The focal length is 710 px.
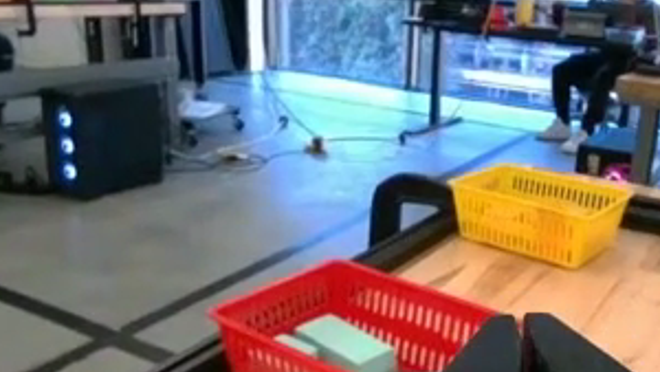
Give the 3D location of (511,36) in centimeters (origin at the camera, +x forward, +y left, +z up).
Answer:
(413.0, -107.3, 88.3)

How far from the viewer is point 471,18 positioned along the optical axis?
4230 mm

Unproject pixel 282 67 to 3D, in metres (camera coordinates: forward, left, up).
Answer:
(5.633, 0.332, 0.901)

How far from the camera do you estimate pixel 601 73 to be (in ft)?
12.045

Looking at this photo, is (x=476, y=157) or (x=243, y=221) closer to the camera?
(x=243, y=221)

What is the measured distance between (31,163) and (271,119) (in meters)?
1.481

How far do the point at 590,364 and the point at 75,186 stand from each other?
3487mm

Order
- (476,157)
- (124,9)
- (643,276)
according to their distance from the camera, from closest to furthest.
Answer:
(643,276) < (124,9) < (476,157)

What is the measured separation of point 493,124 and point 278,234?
7.186ft

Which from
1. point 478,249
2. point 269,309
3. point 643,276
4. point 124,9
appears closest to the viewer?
point 269,309

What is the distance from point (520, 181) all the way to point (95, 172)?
294.4 cm

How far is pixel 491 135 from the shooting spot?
4457 mm

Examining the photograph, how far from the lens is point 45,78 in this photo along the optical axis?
11.053ft

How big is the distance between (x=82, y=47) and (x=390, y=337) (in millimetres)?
3906

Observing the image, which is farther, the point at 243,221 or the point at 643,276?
the point at 243,221

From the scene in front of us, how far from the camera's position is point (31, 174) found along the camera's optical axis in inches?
137.93

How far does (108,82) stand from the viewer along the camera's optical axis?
345.4 centimetres

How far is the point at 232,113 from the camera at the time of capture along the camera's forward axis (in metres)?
4.560

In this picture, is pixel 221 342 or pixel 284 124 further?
pixel 284 124

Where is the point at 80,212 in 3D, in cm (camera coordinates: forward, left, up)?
(326.0, 104.2, -11.8)

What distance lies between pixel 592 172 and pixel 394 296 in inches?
94.65

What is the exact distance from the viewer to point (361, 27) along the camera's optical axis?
519.3cm

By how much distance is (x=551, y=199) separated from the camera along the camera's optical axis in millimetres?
722
